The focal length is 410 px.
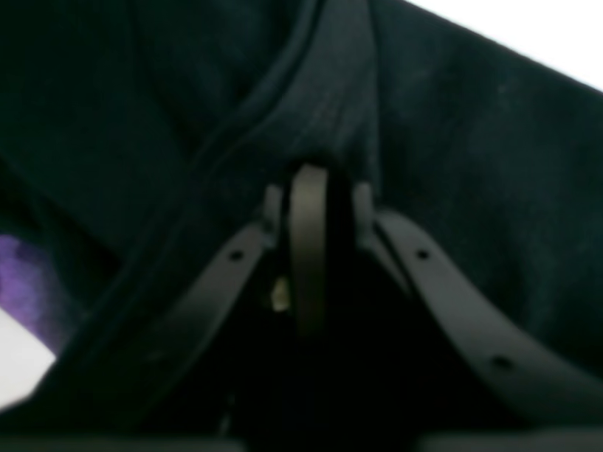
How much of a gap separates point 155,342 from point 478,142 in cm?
9.9

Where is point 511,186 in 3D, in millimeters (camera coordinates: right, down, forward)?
(62, -12, 114)

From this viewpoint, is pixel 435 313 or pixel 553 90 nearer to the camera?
pixel 435 313

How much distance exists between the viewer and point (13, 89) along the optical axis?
133 mm

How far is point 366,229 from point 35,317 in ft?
0.40

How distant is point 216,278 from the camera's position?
3.03 inches

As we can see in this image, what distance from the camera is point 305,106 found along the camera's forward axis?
113 millimetres

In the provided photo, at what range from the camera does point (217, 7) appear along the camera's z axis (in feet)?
0.39

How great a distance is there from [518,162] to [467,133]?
17 millimetres

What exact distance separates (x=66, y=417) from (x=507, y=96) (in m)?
0.12

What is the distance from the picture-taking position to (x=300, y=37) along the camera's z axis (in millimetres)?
110

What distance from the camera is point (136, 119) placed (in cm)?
12.7

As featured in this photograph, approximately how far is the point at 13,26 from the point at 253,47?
3.07 inches

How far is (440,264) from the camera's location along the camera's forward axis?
7.6cm

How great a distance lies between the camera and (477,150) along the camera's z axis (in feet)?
0.38

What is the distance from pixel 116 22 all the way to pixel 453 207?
0.380ft

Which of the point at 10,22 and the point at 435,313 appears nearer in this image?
the point at 435,313

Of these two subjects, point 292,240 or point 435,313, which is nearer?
point 435,313

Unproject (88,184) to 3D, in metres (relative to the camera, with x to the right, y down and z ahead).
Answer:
(-0.066, -0.013, 0.131)

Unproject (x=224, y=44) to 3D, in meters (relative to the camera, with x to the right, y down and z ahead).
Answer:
(-0.022, -0.053, 0.119)

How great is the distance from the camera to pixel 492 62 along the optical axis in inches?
4.42
